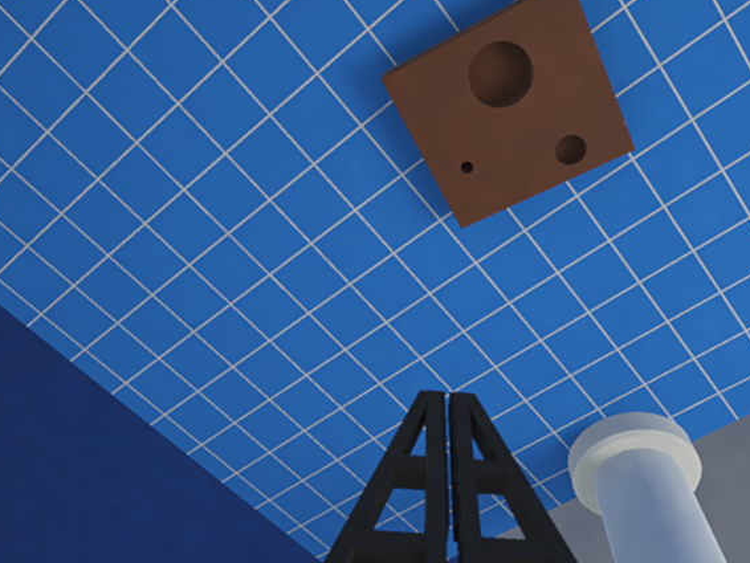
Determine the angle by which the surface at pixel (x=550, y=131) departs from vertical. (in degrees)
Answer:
90°
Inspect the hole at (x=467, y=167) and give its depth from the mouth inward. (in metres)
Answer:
0.010 m
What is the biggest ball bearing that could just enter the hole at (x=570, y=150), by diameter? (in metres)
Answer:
0.017 m
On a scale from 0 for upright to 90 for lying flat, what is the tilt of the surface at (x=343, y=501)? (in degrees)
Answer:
90°
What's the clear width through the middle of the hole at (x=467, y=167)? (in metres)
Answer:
0.007 m
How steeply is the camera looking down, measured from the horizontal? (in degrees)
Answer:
60°
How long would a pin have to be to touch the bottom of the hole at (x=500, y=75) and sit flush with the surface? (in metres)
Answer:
0.014 m
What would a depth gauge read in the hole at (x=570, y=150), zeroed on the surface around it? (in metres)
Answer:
0.009 m
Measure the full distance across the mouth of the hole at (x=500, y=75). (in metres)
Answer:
0.033 m
